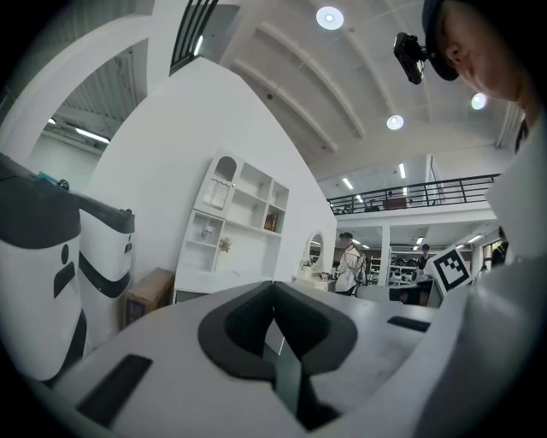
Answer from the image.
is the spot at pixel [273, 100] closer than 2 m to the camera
no
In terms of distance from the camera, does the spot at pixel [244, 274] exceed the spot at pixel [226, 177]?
yes
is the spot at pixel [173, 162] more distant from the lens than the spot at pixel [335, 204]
no
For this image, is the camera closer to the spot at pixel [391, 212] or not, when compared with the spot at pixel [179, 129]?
no
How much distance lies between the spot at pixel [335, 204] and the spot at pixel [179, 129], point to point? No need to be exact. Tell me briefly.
Best guess: 5.8 m.
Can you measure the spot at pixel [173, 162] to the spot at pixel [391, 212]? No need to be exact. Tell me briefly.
Roughly 5.1 m in a straight line.
